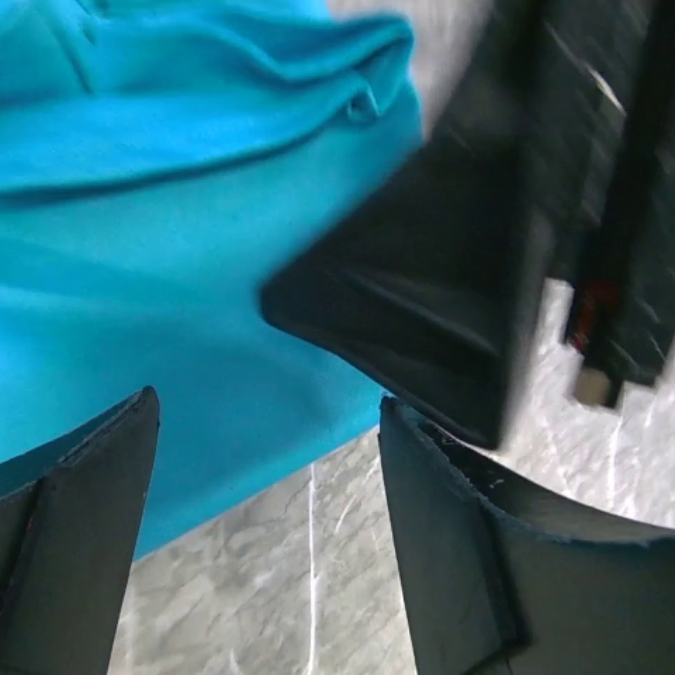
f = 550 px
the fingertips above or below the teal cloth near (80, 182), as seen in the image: below
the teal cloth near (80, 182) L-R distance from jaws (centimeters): left: 5.7
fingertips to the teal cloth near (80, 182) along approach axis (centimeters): 5.8
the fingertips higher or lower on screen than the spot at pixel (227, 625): higher
